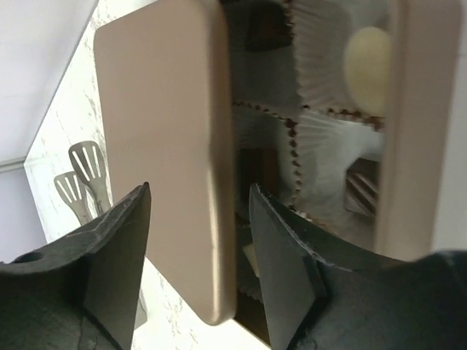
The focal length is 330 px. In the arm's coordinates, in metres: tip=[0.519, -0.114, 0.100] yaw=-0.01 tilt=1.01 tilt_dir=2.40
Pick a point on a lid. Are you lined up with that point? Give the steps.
Lid: pixel (162, 129)
Going straight down, the gripper lands at: (218, 186)
Error right in the image: about -0.050 m
Error up in the image: about 0.018 m
Image right, in the arm's axes = (cos(yaw), sin(yaw)) = (cos(-0.01), sin(-0.01)) = (1.000, -0.010)
Image up, in the arm's axes = (-sin(yaw), cos(yaw)) = (0.010, 1.000)
Move = error right * image right + error up * image up = -0.050 * (1.000, -0.010) + 0.018 * (0.010, 1.000) = (-0.050, 0.018) m
Goal = tip + move = (0.519, -0.114) + (-0.050, 0.018) = (0.469, -0.096) m
Length of the move = sqrt((-0.050)^2 + 0.018^2) = 0.053 m
Lined up (within 0.02 m)? 0.053 >= 0.02, so no
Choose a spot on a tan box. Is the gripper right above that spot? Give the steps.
Tan box: pixel (422, 112)
Going straight down, the gripper lands at: (218, 186)
Error right in the image: about 0.068 m
Error up in the image: about 0.039 m
Image right, in the arm's axes = (cos(yaw), sin(yaw)) = (cos(-0.01), sin(-0.01)) = (1.000, -0.010)
Image up, in the arm's axes = (-sin(yaw), cos(yaw)) = (0.010, 1.000)
Move = error right * image right + error up * image up = 0.068 * (1.000, -0.010) + 0.039 * (0.010, 1.000) = (0.068, 0.038) m
Goal = tip + move = (0.519, -0.114) + (0.068, 0.038) = (0.587, -0.076) m
Length of the move = sqrt(0.068^2 + 0.038^2) = 0.078 m
Lined up (within 0.02 m)? 0.078 >= 0.02, so no
